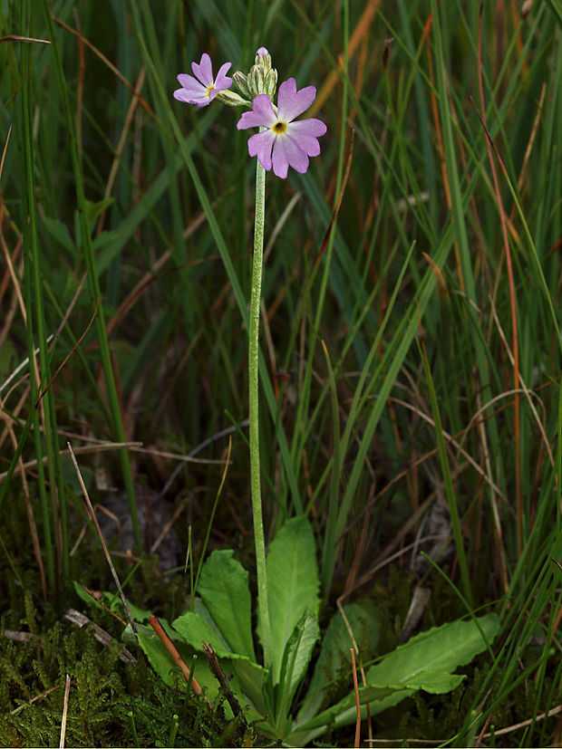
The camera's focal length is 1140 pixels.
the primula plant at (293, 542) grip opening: 7 centimetres
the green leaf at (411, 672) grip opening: 1 centimetre
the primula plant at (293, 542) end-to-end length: 12 centimetres
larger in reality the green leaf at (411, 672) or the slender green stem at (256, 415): the slender green stem
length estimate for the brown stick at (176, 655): 2 centimetres
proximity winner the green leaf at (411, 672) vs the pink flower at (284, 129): the pink flower
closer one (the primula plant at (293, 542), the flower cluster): the flower cluster
